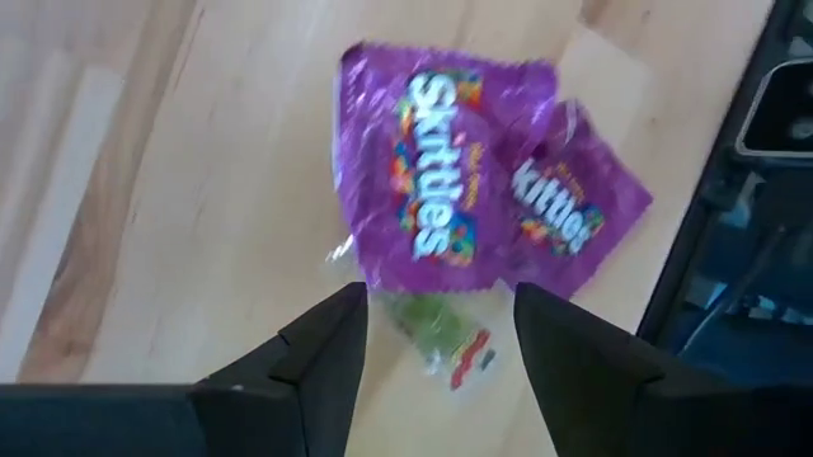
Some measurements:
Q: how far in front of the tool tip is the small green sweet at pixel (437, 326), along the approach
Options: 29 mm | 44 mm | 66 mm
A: 44 mm
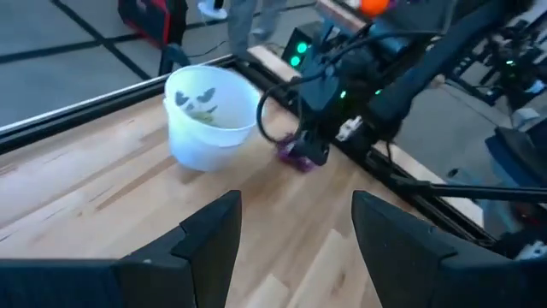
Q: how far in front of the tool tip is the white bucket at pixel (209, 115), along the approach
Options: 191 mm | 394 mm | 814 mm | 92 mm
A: 394 mm
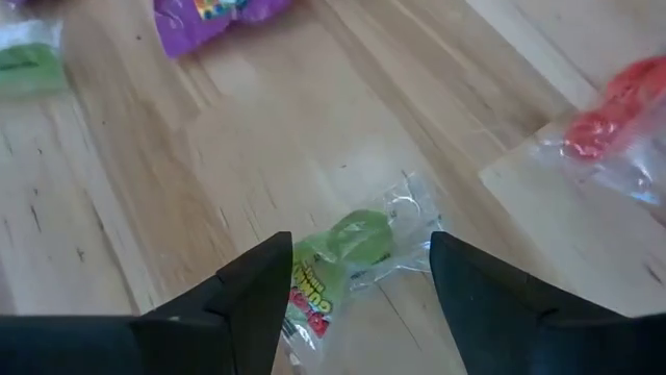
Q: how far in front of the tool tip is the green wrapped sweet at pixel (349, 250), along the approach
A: 10 mm
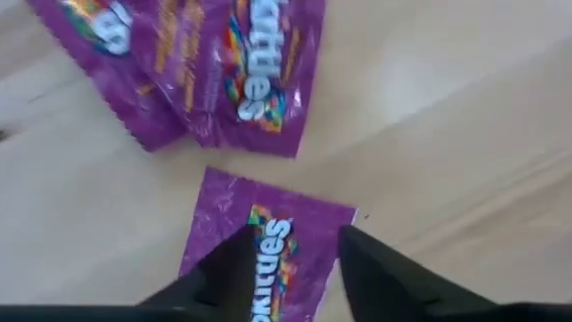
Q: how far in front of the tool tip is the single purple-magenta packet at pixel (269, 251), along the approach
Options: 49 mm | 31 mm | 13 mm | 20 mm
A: 31 mm
